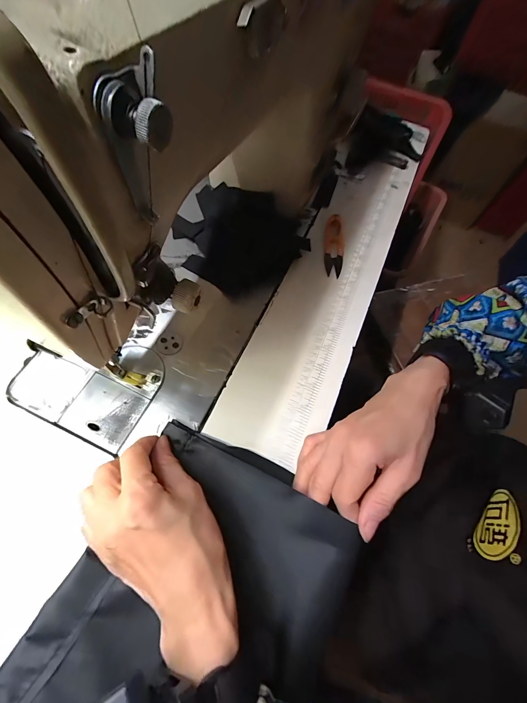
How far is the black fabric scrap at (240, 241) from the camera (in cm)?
37.9
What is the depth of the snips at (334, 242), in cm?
39.8
